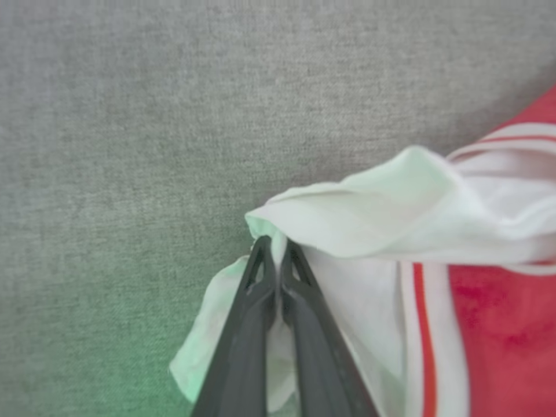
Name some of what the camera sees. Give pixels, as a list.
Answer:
- garment [546, 324]

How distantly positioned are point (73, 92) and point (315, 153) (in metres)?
0.088

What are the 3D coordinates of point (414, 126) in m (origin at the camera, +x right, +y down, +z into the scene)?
(0.053, -0.032, 0.110)

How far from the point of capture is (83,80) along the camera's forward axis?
96mm

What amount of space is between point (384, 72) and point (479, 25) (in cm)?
4.8

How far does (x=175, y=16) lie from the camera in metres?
0.098

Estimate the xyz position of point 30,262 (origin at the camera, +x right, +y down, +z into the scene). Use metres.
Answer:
(-0.083, 0.018, 0.094)

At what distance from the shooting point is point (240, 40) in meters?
0.101

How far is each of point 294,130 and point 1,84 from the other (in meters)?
0.104

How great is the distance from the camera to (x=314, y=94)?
0.105 m

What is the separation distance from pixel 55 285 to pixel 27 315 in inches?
0.54

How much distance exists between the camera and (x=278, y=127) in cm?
10.4

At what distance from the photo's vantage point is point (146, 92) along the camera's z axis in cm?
9.8

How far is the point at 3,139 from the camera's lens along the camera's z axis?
0.094m

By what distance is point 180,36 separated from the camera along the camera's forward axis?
0.324ft
